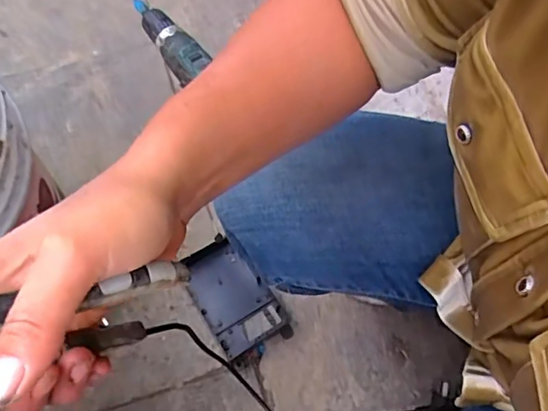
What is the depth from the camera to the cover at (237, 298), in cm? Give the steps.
Opposite edges: (219, 234), (284, 337)
Physical span parallel to the image plane ≈ 17.3 cm
Apparent span = √((284 - 219)² + (337 - 234)²) = 122 px
Focal length ≈ 530 px
Depth = focal length · physical span / apparent span = 530 · 17.3 / 122 = 75.2 cm
